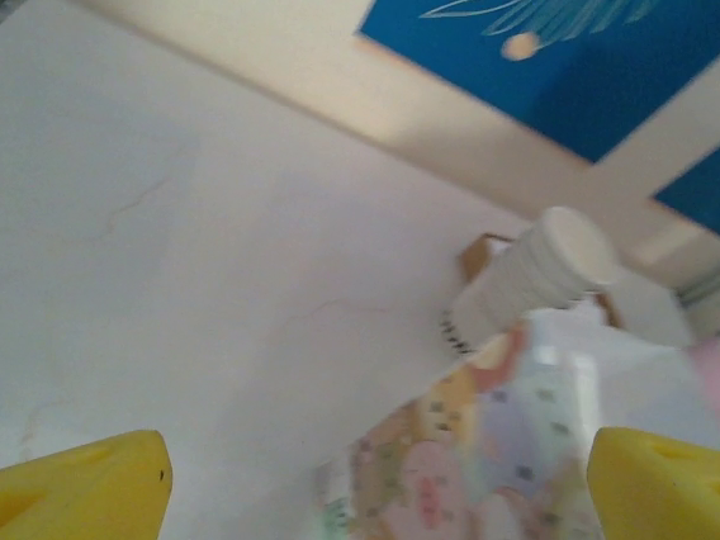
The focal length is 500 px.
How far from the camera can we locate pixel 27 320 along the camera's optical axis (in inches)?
14.84

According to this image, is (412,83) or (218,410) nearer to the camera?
(218,410)

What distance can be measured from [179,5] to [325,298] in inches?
15.70

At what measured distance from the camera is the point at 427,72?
652 millimetres

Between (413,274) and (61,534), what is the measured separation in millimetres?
556

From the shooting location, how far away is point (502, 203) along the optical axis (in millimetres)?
821

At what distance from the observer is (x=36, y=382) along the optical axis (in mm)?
357

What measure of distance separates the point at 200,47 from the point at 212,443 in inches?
19.42

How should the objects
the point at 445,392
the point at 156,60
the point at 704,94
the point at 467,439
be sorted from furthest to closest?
the point at 704,94 → the point at 156,60 → the point at 445,392 → the point at 467,439

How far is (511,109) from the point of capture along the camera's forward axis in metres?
0.688

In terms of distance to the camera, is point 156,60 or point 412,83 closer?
point 156,60

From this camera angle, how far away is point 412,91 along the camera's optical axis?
673 mm

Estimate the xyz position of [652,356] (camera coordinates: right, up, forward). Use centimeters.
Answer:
(15.6, -4.6, 26.1)

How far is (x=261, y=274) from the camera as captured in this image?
19.78 inches

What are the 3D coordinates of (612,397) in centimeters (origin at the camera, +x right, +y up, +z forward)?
(11.6, -5.9, 22.6)

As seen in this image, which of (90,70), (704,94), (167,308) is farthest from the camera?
(704,94)

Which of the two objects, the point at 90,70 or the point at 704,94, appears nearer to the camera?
the point at 90,70

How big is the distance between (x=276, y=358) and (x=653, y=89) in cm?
60.3

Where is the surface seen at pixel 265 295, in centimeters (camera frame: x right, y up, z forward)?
(-9.2, -2.5, 49.0)

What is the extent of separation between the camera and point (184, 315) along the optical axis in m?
0.439

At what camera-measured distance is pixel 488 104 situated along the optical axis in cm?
68.4

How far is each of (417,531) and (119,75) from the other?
552 millimetres

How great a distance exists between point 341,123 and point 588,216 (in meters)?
0.450
